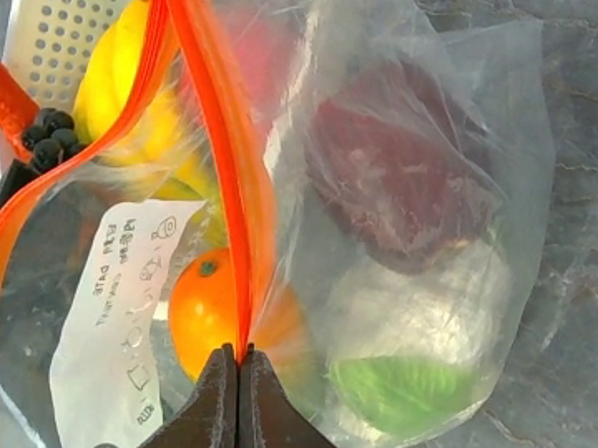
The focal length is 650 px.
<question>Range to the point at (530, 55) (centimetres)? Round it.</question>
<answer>36 centimetres</answer>
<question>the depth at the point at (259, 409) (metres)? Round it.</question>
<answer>0.10 metres</answer>
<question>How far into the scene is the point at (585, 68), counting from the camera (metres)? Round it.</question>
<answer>0.34 metres</answer>
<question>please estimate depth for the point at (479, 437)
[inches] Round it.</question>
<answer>14 inches</answer>
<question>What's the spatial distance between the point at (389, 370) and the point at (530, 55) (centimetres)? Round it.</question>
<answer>19 centimetres</answer>
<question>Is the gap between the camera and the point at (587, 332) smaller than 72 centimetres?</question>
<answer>yes</answer>
